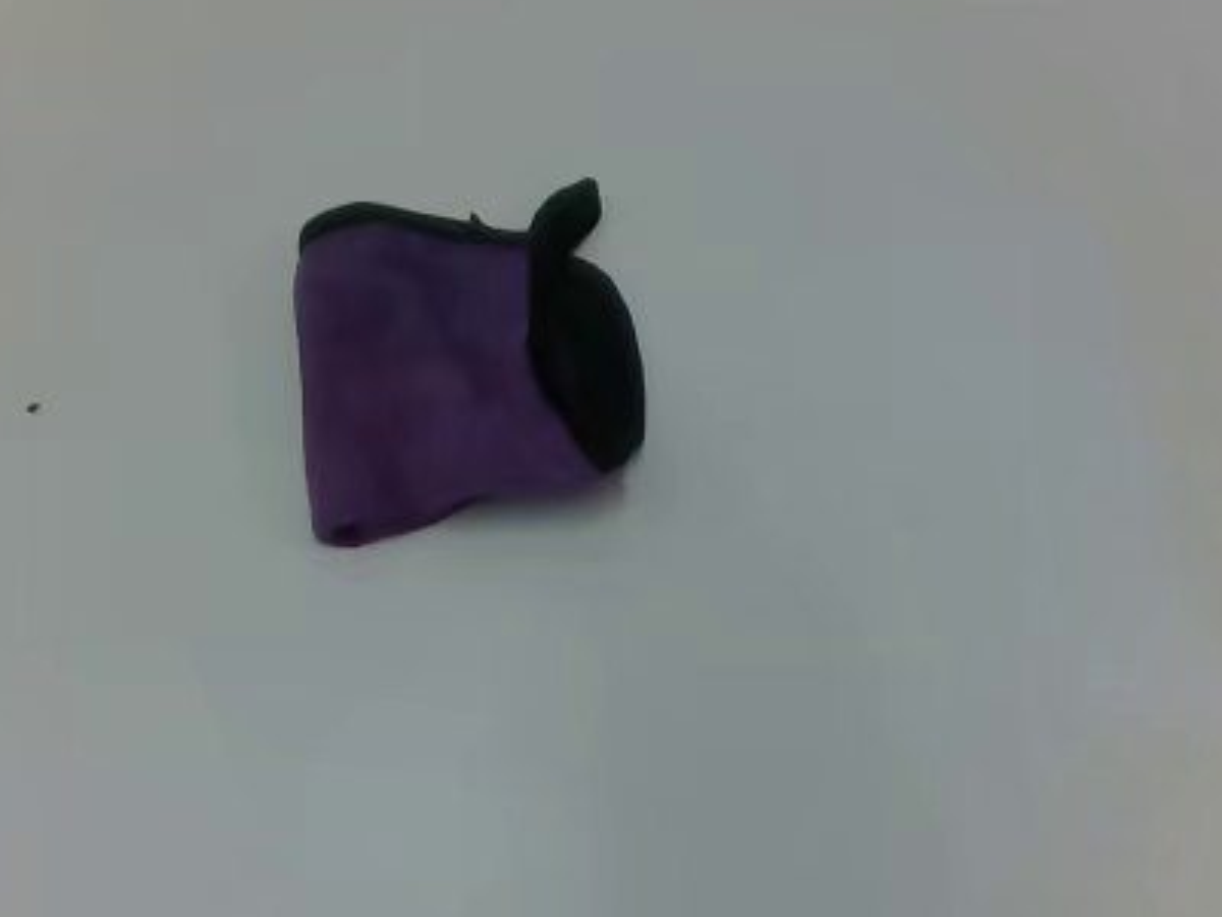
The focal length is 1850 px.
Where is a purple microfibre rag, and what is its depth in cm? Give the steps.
Pixel: (462, 349)
Opposite edges: (302, 380), (634, 346)
Apparent size = √((634 − 302)² + (380 − 346)²) = 334 px
Physical size ≈ 10.4 cm
Distance from the camera = focal length × physical size / apparent size = 1850 × 10.4 / 334 = 57.6 cm
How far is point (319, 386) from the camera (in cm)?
56.8
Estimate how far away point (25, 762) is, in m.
0.526
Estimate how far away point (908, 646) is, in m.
0.548
